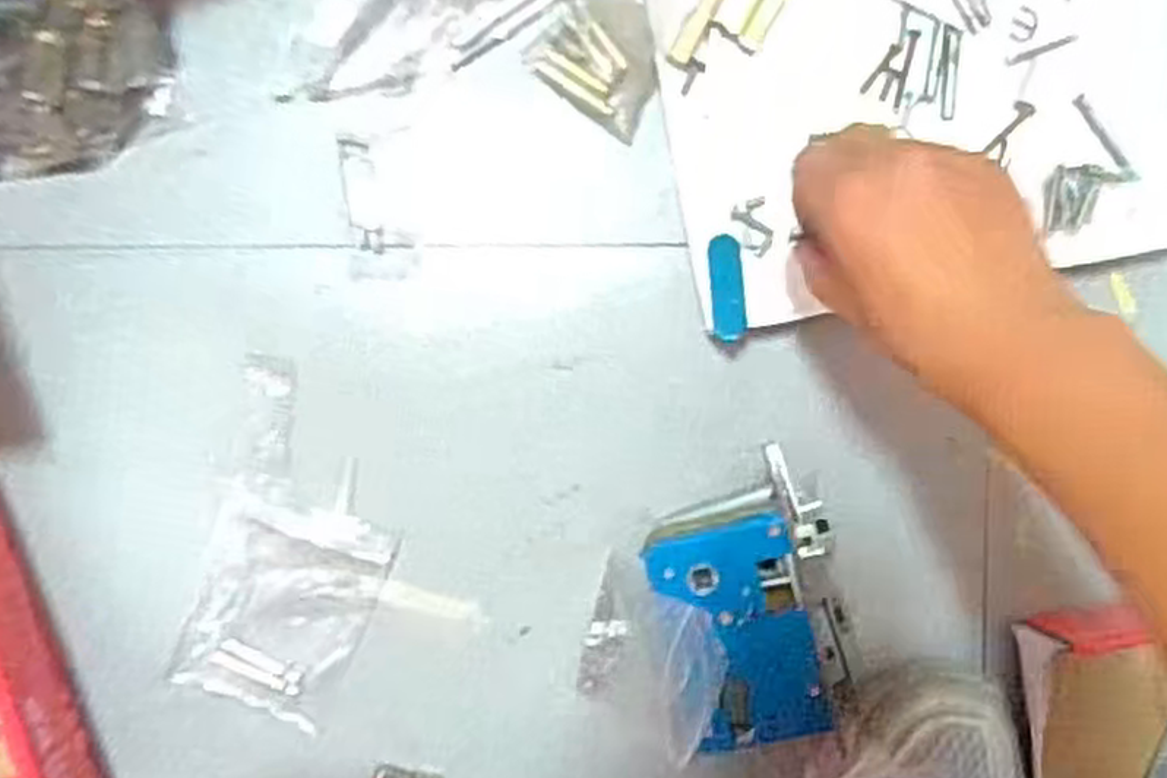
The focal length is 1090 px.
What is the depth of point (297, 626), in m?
0.463
